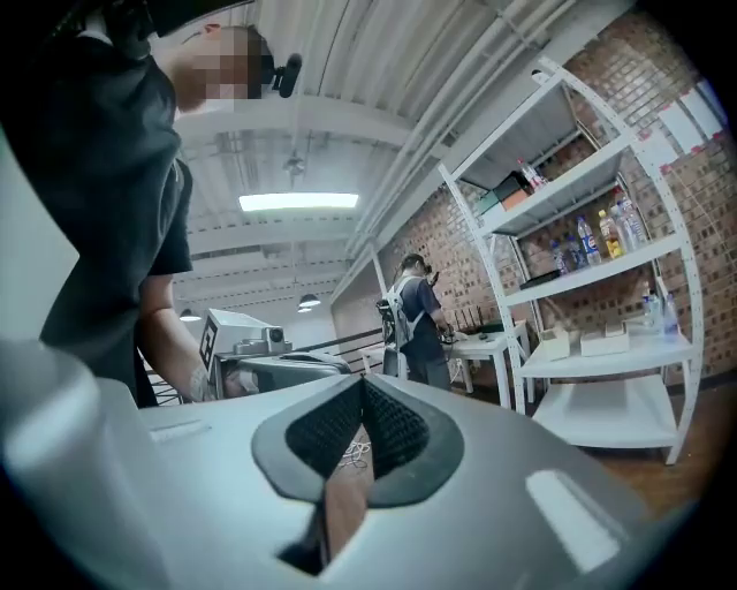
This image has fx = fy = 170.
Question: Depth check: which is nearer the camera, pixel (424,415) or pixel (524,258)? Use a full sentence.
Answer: When pixel (424,415) and pixel (524,258) are compared by distance to the camera, the closer is pixel (424,415).

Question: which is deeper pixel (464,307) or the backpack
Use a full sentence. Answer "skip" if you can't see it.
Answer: Between pixel (464,307) and the backpack, the more distant from the lens is pixel (464,307).

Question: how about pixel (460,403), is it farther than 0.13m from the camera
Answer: no

